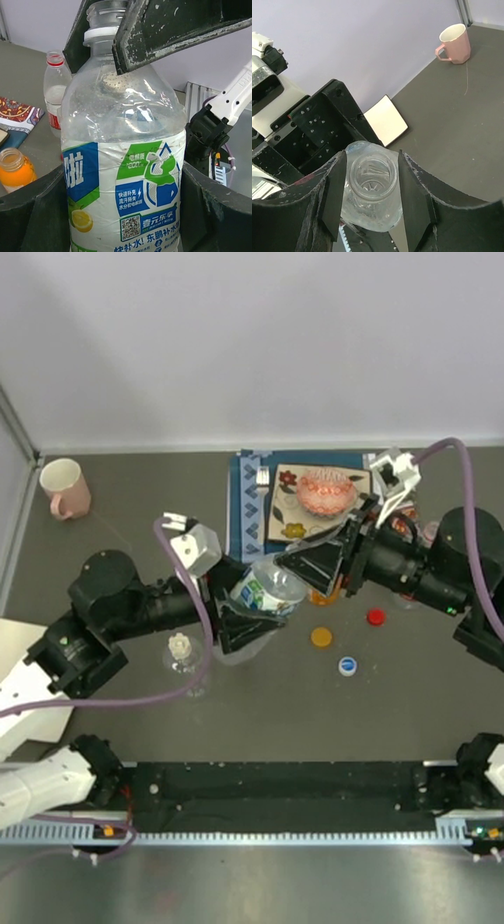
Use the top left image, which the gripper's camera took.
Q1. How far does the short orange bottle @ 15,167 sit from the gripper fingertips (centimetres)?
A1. My estimate: 30.6 cm.

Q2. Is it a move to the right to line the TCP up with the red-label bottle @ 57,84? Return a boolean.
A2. False

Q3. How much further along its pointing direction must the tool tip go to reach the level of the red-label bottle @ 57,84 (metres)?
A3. Roughly 0.271 m.

